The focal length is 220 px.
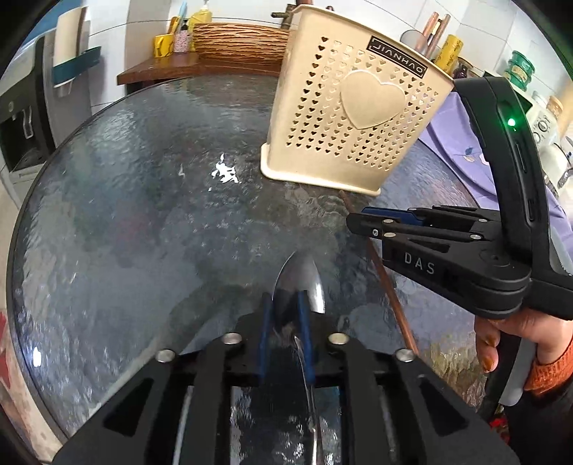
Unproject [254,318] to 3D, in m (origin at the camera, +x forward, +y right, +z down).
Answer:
(0.097, -0.015, 0.036)

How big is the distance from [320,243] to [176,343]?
125 mm

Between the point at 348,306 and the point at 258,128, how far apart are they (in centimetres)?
23.8

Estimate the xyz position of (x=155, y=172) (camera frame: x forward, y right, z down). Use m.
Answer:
(0.173, -0.123, -0.064)

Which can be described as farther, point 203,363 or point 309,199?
point 309,199

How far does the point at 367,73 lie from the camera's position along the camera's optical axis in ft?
0.377

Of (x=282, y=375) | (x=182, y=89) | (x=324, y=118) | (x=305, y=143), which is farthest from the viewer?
(x=182, y=89)

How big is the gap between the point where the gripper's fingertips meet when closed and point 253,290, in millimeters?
22

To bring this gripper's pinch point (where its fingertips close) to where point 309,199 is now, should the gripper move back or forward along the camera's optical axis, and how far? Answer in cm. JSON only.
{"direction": "forward", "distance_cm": 6.7}

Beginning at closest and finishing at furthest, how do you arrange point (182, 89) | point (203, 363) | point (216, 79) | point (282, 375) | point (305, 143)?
point (203, 363)
point (282, 375)
point (305, 143)
point (182, 89)
point (216, 79)

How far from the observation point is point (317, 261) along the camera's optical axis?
16.0 centimetres

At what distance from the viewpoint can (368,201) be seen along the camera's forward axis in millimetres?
220

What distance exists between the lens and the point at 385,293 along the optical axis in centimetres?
15.8

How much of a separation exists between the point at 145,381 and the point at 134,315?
0.069m

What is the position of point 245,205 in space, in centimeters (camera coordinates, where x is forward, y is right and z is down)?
(17.5, -3.3, -2.9)

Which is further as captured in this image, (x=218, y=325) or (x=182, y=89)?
(x=182, y=89)

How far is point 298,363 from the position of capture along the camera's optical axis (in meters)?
0.115

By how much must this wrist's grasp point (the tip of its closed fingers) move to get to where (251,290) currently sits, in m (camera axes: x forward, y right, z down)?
(0.004, -0.021, -0.003)

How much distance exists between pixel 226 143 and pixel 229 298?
0.174m

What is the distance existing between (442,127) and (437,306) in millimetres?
821

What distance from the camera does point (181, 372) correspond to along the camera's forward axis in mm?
62

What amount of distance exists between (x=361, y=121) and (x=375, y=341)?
16.8cm

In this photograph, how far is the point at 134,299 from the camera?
10.9 centimetres

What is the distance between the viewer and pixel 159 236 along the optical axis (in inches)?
5.48

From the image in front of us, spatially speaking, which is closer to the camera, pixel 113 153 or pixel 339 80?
pixel 339 80

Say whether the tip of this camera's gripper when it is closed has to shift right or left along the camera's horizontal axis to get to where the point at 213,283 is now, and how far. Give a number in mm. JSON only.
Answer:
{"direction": "left", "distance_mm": 45}

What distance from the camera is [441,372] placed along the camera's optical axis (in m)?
0.124
